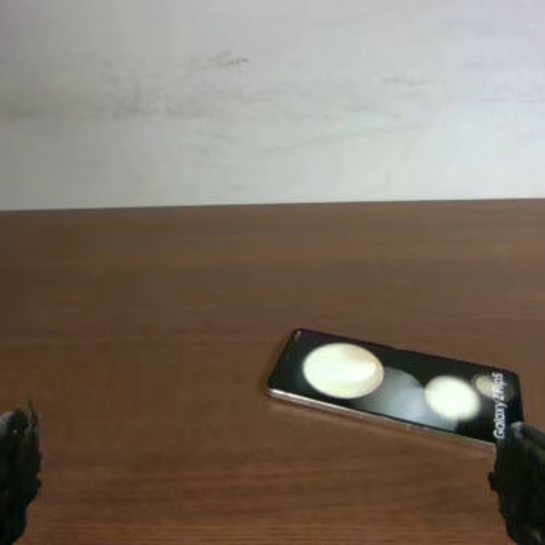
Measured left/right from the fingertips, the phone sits 6.6 centimetres right.
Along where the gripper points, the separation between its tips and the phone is 20.2 centimetres.
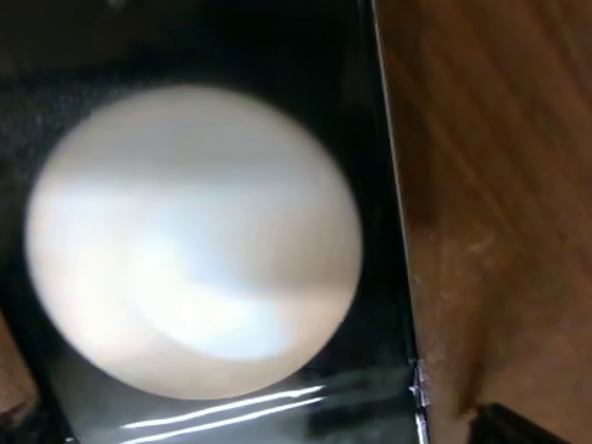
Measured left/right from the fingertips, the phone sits 4.0 centimetres left.
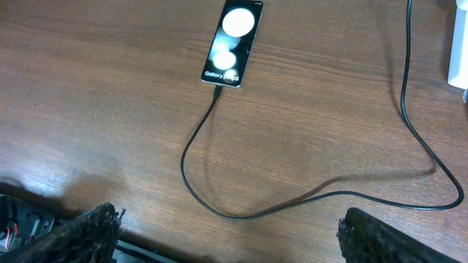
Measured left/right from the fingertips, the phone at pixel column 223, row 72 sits 1.7 centimetres left.
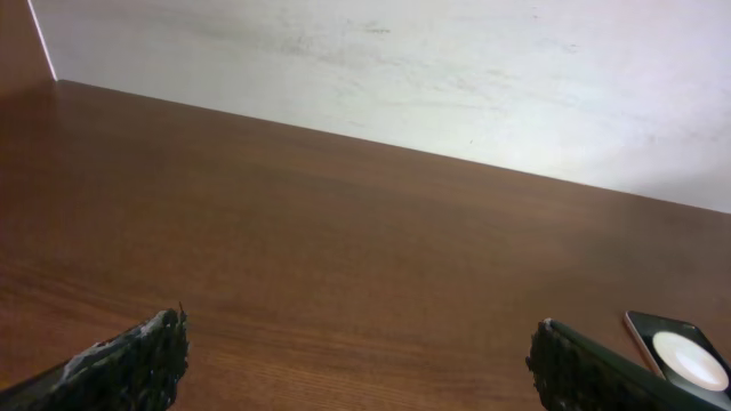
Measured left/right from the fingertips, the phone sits 28.1 centimetres right.
